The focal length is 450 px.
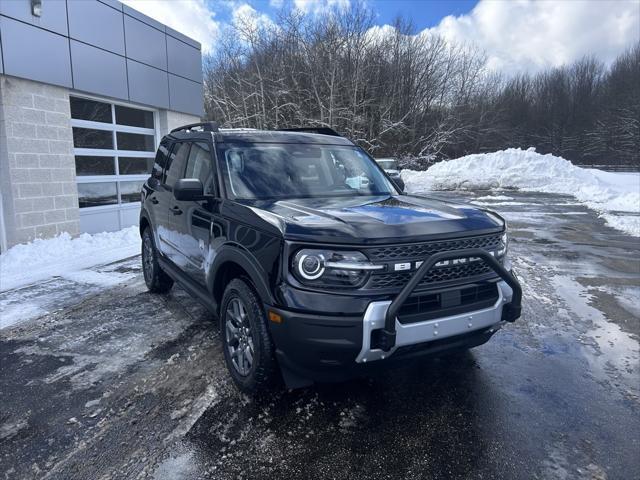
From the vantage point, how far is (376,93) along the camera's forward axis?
4075 centimetres

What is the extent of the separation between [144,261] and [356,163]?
11.0 ft

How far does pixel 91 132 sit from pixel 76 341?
7.12 metres

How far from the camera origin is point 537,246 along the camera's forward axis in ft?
30.5

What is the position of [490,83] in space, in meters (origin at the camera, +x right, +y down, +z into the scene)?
(19.08, -17.51, 50.88)

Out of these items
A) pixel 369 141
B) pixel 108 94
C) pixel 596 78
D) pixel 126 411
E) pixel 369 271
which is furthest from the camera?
pixel 596 78

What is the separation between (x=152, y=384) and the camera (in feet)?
11.7

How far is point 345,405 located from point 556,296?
154 inches

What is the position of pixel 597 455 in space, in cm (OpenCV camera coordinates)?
(164, 127, 268)

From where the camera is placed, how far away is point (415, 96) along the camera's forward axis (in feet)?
142

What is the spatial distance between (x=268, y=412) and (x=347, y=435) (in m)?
0.59

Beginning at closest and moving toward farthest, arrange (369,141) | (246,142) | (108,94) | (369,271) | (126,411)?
(369,271), (126,411), (246,142), (108,94), (369,141)

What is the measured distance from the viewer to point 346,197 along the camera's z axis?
3924mm

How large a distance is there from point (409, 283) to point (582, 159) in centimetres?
5677

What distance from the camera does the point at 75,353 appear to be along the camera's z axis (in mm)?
4172

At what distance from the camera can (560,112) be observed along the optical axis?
54344 millimetres

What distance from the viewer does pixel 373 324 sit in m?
2.61

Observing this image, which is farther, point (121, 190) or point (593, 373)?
point (121, 190)

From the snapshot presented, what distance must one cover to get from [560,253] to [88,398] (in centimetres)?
819

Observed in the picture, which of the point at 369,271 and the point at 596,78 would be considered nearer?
the point at 369,271

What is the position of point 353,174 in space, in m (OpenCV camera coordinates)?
(0.33, -0.64, 4.41)

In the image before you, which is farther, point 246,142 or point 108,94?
point 108,94

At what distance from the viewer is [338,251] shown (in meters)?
2.72
